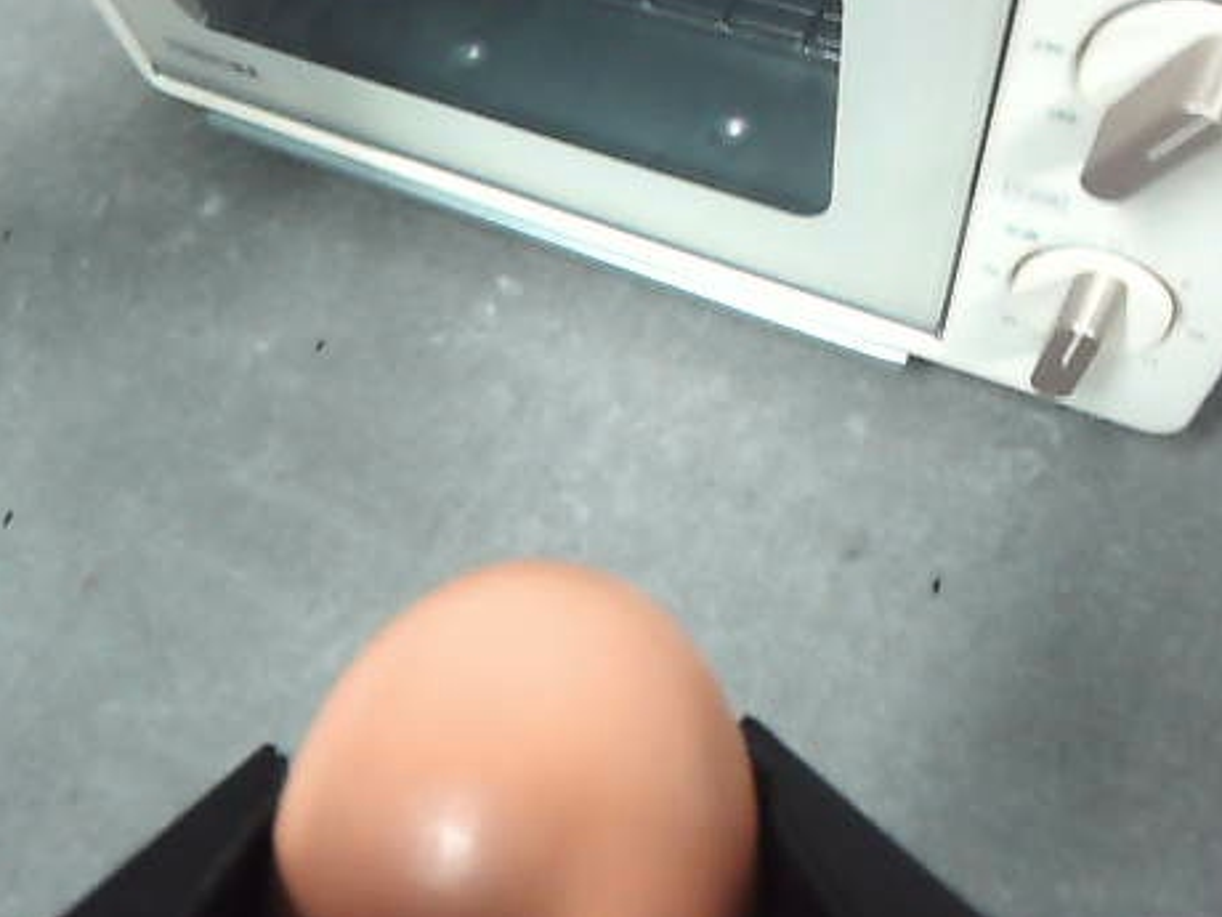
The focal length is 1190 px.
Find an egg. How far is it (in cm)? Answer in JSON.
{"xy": [519, 817], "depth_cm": 9.0}
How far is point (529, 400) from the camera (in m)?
0.39
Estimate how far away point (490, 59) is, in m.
0.43
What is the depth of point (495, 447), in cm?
38.7
